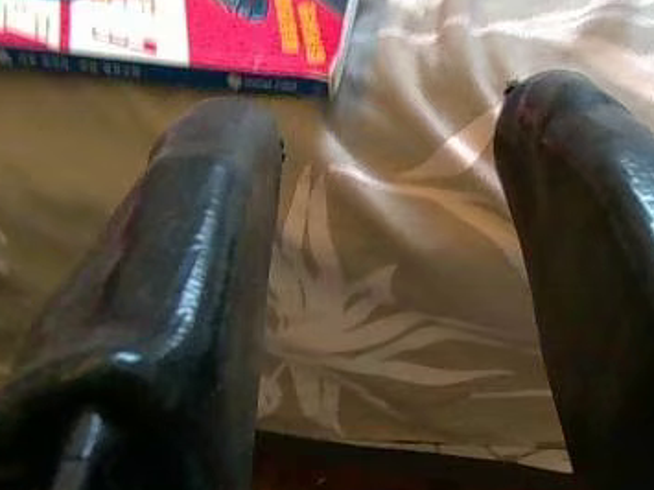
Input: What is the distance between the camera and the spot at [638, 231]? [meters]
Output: About 0.062 m from the camera.
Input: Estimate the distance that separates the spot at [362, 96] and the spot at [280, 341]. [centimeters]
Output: It's about 12.3 cm.
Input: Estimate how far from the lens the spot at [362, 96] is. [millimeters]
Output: About 273 mm.
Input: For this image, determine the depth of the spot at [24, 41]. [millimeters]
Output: Estimated at 273 mm.
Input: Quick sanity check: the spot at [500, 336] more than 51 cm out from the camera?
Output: No
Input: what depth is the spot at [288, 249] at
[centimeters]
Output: I'd say 28.7 cm.
